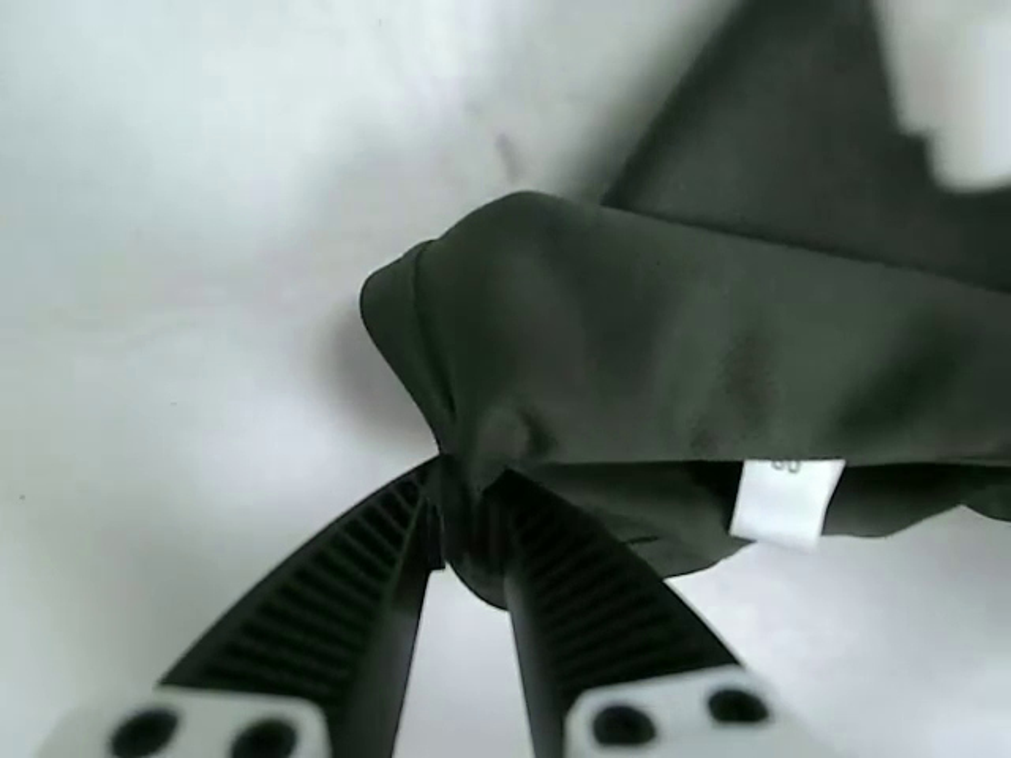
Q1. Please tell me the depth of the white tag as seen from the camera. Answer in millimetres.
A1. about 164mm

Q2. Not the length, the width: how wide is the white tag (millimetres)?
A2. about 20mm

